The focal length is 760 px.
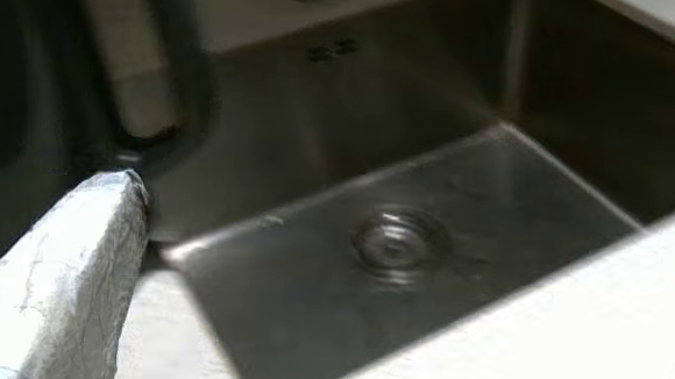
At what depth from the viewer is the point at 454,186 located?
876mm

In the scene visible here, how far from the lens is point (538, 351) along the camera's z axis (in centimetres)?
40.8

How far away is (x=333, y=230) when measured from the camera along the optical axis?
82.5 centimetres

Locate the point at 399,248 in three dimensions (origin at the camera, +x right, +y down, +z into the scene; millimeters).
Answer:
(67, 62, 804)

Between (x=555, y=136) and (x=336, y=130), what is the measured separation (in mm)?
265

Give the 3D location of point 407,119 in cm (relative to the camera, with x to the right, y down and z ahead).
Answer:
(8.2, -8.1, 87.5)

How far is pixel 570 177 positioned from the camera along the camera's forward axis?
34.50 inches

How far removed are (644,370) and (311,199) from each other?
0.512 meters

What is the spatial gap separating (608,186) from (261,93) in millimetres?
396

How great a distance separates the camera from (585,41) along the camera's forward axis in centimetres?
79.6

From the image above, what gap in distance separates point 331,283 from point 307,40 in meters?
0.243

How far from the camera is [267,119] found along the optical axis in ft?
2.553

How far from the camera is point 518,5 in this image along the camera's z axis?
2.819 feet

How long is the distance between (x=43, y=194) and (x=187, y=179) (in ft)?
1.186

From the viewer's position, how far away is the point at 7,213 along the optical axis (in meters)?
0.400

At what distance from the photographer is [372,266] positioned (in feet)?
2.573

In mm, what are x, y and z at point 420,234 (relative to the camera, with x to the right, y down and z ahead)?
(91, 48, 818)

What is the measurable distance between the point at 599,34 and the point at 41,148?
586mm
